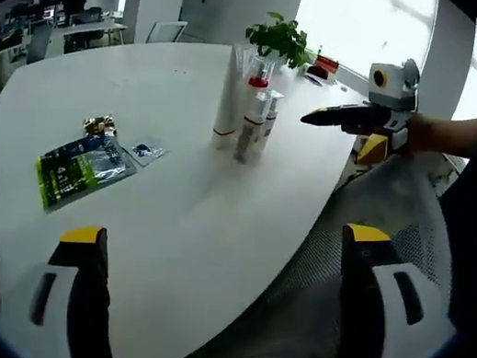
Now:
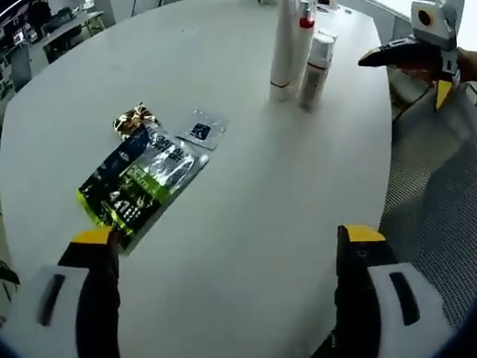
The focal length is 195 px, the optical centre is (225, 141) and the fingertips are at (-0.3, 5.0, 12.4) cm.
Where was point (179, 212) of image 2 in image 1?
[97, 198]
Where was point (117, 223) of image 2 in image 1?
[53, 189]
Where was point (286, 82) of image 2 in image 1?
[227, 131]
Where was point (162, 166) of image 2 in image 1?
[101, 163]
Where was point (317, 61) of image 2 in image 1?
[252, 116]
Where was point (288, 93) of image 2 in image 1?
[228, 142]
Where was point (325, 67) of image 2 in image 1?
[260, 123]
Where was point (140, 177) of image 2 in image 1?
[83, 164]
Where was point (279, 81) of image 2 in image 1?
[220, 129]
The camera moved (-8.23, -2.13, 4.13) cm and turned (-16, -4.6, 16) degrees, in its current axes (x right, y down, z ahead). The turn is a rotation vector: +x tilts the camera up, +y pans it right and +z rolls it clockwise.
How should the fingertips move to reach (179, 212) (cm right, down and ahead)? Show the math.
Match in image 1: (97, 198)
Lens distortion: too large to triangulate
Estimated depth ≈ 20.0 cm
Right of the camera ≈ -5.1 cm
Down from the camera ≈ 7.8 cm
From the fingertips = (right, down, depth) - fingertips = (-5.1, 7.8, 20.0) - (-0.3, 5.0, 12.4) = (-4.8, 2.8, 7.6) cm
Between the fingers? no
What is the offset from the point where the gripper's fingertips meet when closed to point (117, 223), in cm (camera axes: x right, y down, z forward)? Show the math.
Match in image 1: (53, 189)
Lens distortion: too large to triangulate
Estimated depth ≈ 18.5 cm
Right of the camera ≈ -12.6 cm
Down from the camera ≈ 9.5 cm
From the fingertips = (right, down, depth) - fingertips = (-12.6, 9.5, 18.5) - (-0.3, 5.0, 12.4) = (-12.3, 4.5, 6.1) cm
Between the fingers? no
